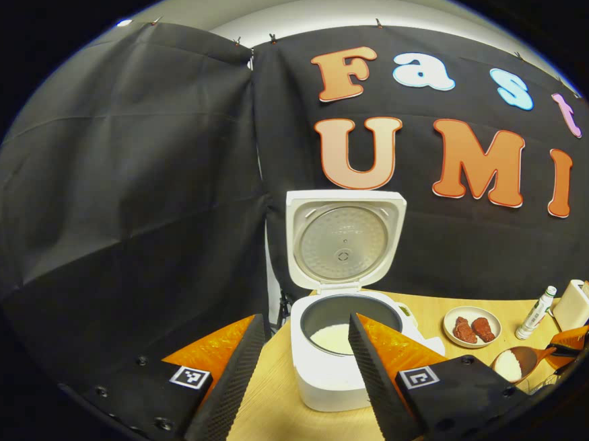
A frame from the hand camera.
**Question:** i need the depth for the spot at (x=278, y=111)
Answer in centimeters. Roughly is fine.
**Answer:** 88 cm

**Question:** Find the distance between the spot at (x=198, y=128) and the spot at (x=462, y=337). Answer in centimeters. Roughly is fine.
**Answer:** 110 cm

**Question:** Between the spot at (x=394, y=138) and the spot at (x=421, y=304), what's the distance (centimeters)? Roughly is fine.
**Answer:** 66 cm

**Question:** If I'm looking through this camera, how far away is the spot at (x=462, y=337) (centimeters)? Roughly is fine.
**Answer:** 36 cm

**Question:** Quick one: depth of the spot at (x=394, y=138) (centimeters)? Roughly is fine.
**Answer:** 64 cm

**Question:** Length of the straight line joining the spot at (x=437, y=232) and the spot at (x=278, y=111) (centimeters)? Roughly is fine.
**Answer:** 88 cm

